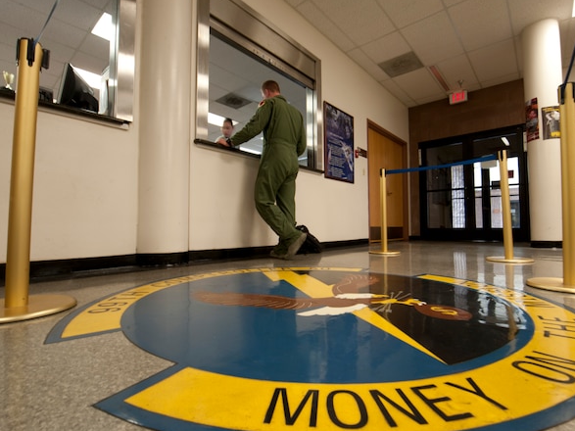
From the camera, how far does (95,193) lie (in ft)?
6.36

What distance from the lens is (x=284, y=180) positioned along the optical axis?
103 inches

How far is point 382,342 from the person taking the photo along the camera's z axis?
2.11 ft

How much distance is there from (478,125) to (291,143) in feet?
13.3

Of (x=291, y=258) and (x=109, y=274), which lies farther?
(x=291, y=258)

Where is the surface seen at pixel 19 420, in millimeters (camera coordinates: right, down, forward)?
(-360, 277, 440)

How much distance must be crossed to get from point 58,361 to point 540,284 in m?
1.58

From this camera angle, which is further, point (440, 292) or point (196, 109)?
point (196, 109)

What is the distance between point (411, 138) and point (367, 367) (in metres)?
5.86

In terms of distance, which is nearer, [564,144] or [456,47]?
[564,144]

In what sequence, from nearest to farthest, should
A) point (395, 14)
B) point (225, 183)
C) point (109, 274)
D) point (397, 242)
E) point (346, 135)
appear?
point (109, 274)
point (225, 183)
point (395, 14)
point (346, 135)
point (397, 242)

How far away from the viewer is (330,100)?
12.4 feet

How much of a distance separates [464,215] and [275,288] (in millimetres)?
4994

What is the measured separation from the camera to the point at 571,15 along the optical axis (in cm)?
322

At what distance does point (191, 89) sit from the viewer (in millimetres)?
2342

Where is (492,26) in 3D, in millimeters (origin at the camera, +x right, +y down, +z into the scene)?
(2463, -2259, 3457)

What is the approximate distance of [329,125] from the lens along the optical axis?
3705mm

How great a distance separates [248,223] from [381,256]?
119cm

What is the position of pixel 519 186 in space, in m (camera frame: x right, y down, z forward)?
(3.71, -0.46, 4.59)

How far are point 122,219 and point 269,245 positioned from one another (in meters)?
1.24

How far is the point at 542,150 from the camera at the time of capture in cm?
329

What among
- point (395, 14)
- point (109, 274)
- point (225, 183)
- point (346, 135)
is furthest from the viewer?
point (346, 135)

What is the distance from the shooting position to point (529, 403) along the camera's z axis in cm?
42
